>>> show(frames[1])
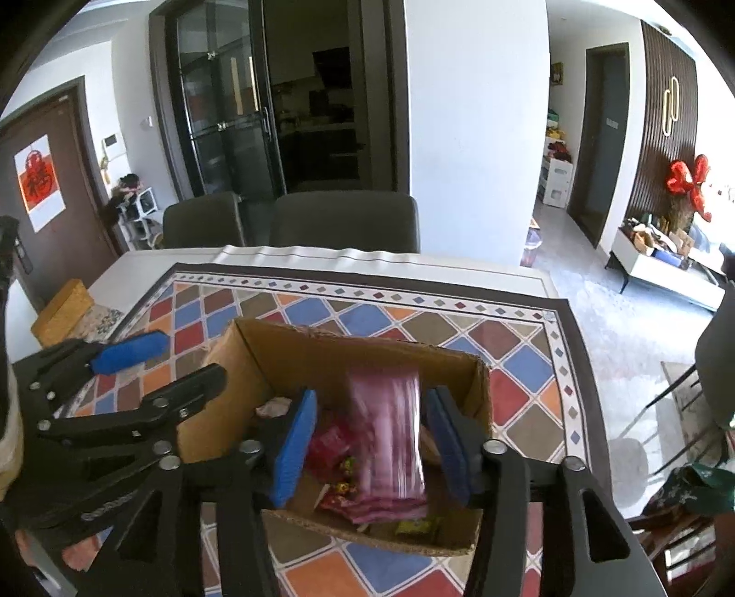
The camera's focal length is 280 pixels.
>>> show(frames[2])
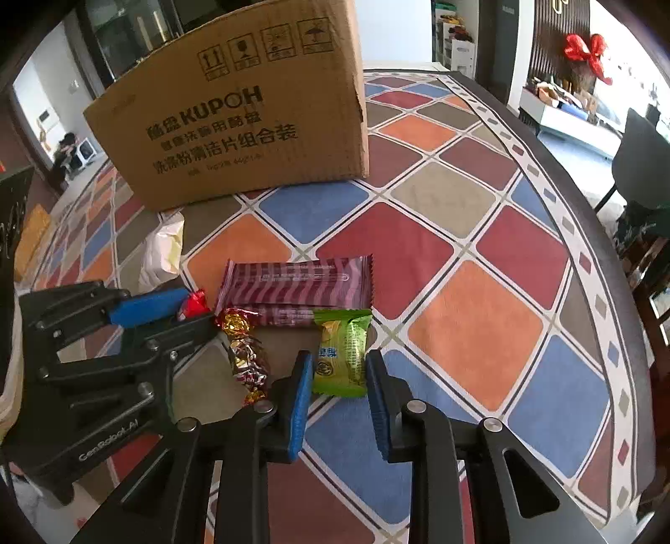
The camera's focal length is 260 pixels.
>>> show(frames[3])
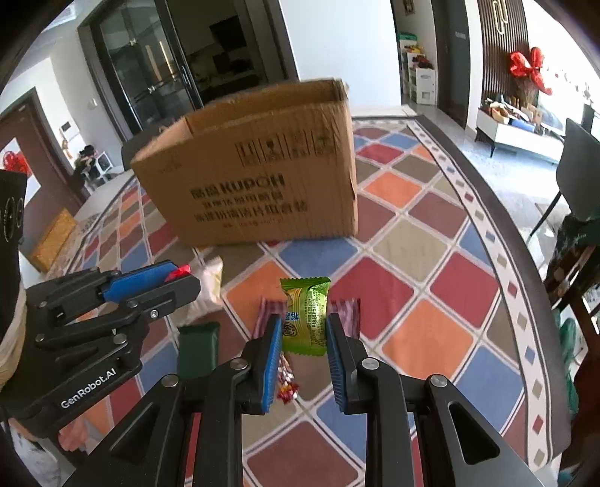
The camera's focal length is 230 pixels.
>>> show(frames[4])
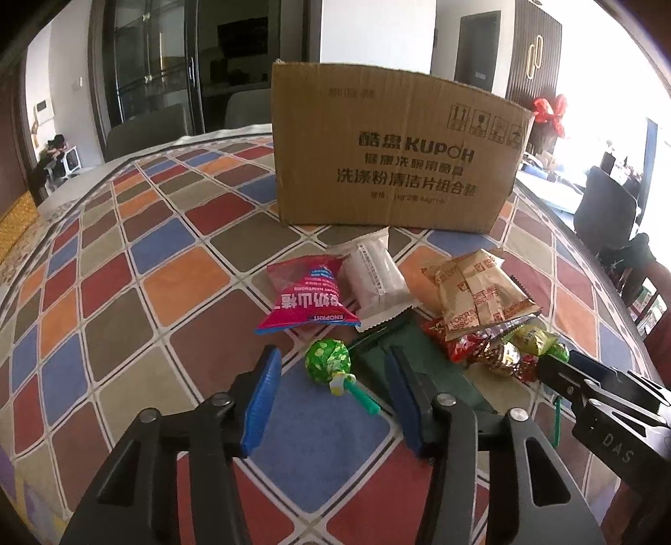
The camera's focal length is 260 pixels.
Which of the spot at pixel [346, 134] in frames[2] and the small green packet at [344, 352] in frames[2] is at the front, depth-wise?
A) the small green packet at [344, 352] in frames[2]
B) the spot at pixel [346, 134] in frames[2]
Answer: A)
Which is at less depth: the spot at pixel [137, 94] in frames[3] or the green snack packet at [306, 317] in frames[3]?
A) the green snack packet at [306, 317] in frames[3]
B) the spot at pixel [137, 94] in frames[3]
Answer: A)
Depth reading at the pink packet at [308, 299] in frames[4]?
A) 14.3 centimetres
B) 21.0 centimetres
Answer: A)
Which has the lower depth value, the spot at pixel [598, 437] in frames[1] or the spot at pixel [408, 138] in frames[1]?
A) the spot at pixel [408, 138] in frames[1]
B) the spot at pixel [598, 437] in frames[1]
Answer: B)
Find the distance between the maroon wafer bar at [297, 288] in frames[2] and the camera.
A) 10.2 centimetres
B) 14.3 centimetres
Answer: B)
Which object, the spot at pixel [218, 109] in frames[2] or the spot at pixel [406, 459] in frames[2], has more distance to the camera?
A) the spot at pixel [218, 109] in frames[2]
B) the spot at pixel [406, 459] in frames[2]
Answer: A)
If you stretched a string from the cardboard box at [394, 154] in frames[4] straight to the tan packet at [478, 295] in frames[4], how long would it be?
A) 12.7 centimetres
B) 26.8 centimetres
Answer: A)
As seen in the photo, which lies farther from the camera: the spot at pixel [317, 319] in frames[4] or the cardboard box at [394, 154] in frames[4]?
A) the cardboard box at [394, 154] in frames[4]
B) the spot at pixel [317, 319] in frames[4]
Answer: A)
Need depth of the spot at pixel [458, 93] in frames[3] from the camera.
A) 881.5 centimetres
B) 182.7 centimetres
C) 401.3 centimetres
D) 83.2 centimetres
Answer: B)
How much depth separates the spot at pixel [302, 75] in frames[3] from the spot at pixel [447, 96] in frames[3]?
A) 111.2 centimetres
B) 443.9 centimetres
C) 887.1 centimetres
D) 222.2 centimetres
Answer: A)
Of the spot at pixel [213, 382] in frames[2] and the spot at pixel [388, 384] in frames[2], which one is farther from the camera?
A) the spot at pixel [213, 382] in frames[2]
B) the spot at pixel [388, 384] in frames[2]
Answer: A)
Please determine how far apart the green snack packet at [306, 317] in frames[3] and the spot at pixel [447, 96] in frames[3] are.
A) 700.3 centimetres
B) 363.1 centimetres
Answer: B)
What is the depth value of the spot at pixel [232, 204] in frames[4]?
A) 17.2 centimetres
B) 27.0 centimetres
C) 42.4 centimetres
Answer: B)
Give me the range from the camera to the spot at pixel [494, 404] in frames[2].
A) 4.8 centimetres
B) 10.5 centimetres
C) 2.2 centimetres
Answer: B)
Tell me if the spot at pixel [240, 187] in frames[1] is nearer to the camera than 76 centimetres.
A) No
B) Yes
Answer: A)
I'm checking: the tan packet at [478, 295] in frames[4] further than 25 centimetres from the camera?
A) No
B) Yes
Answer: A)
